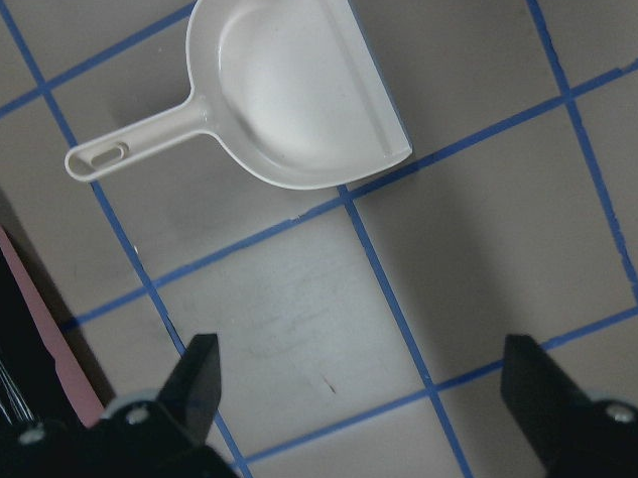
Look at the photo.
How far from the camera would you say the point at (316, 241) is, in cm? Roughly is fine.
49 cm
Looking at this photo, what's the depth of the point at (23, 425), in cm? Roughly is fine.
10 cm
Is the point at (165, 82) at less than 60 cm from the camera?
yes
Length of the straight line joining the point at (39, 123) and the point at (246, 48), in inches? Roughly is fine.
10 in
